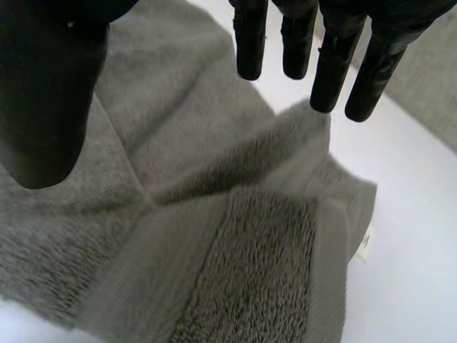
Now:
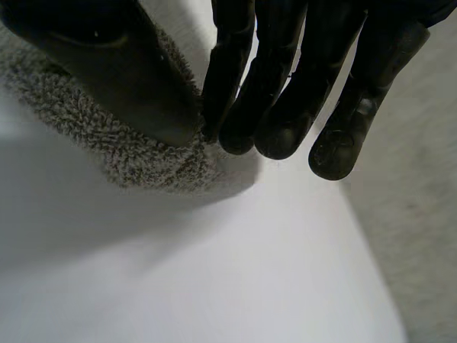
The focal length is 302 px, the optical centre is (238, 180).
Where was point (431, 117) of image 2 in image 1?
out of view
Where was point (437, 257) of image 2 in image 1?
out of view
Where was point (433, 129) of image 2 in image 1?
out of view
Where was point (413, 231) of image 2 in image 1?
out of view
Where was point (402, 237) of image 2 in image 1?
out of view
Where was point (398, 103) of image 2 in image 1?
out of view
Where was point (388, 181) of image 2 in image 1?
out of view
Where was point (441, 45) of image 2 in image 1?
out of view
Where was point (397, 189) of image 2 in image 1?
out of view
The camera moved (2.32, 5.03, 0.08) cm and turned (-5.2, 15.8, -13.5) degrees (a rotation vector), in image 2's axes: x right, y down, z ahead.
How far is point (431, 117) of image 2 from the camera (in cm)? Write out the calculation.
Match in image 1: out of view, so can't triangulate
Depth ~ 52.6 cm
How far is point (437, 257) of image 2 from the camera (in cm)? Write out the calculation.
Match in image 1: out of view, so can't triangulate
Depth ~ 56.4 cm
